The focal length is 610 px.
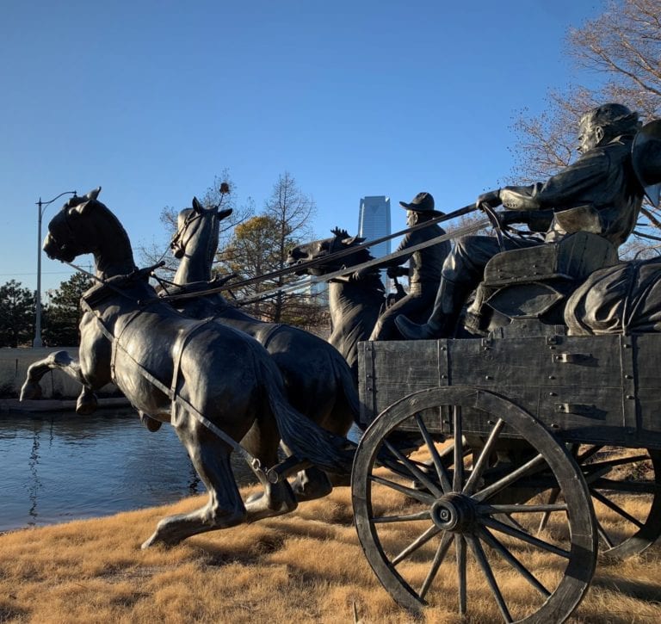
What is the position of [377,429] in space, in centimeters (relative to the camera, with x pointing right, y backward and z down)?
(25, -326, 63)

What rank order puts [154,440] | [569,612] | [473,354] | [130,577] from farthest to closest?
[154,440] > [130,577] > [473,354] > [569,612]

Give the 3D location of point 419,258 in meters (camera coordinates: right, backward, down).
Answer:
(0.98, -6.68, -0.59)

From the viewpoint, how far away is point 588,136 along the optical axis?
3.73m

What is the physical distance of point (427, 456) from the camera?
8664mm

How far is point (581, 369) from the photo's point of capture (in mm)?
2885

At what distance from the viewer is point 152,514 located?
563 cm

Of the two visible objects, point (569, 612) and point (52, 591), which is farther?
point (52, 591)

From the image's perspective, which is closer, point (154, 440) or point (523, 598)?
point (523, 598)

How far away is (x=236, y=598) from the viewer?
11.9 ft

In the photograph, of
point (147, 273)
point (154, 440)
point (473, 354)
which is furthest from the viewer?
point (154, 440)

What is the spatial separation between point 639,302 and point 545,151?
12.4 metres

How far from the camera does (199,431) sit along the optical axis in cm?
414

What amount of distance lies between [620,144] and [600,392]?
1596mm

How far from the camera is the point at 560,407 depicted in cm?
294

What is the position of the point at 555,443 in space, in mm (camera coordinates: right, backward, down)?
(1019, -2754, 596)

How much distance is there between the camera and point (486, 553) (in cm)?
452

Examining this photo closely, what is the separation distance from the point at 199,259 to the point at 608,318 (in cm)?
501

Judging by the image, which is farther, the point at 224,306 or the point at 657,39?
the point at 657,39

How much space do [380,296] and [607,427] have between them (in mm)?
4506

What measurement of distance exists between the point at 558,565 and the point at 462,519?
1.76 meters

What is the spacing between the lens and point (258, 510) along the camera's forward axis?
4.59 m

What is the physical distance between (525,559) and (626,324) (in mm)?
2309
